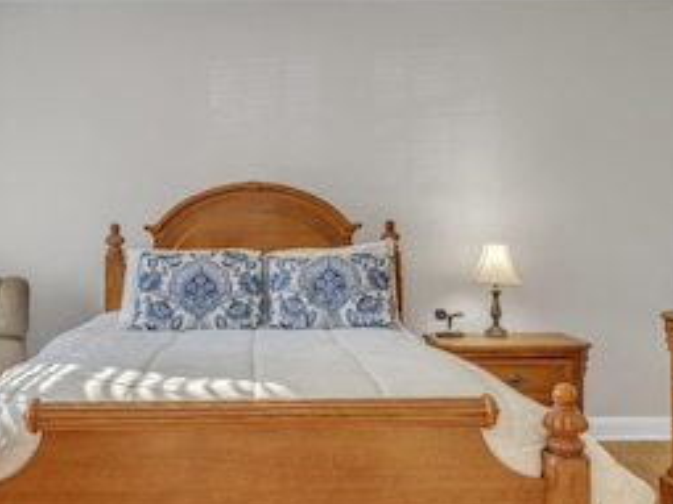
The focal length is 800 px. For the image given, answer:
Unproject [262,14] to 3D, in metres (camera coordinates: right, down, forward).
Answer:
(-0.42, -1.30, 4.36)

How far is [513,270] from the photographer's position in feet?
13.8

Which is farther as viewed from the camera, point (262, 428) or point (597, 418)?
point (597, 418)

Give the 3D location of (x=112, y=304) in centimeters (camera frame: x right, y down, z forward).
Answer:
(-118, 28, 410)

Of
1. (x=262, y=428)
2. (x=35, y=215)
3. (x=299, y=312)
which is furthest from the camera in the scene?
(x=35, y=215)

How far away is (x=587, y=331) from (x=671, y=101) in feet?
4.44

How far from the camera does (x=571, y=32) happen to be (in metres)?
4.57

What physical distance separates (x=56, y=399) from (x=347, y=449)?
2.44ft

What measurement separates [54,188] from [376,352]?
89.8 inches

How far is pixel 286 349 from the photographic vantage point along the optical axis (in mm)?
2906

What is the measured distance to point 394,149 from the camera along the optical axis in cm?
446

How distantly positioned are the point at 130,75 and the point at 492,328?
236 centimetres

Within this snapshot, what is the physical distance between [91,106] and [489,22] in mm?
2234

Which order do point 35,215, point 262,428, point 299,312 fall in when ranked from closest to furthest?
point 262,428 < point 299,312 < point 35,215

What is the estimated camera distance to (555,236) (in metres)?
4.59

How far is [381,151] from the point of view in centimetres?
445

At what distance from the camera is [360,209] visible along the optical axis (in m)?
4.44

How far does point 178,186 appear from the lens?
431 centimetres

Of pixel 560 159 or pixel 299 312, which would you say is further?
pixel 560 159

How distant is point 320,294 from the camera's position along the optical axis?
11.8 feet

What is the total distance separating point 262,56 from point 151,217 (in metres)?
1.07

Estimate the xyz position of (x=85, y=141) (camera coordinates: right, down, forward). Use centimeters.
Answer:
(-138, -61, 425)
